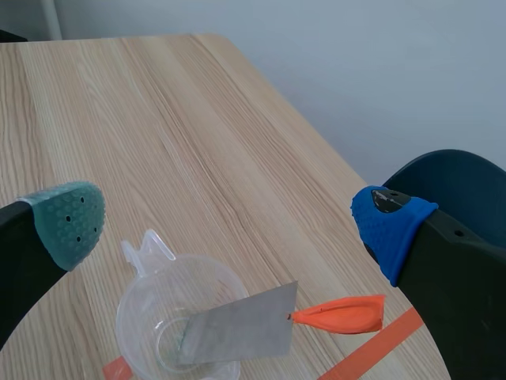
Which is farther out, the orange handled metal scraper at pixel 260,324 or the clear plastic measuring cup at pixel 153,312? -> clear plastic measuring cup
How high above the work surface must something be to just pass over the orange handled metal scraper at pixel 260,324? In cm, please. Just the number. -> 18.7
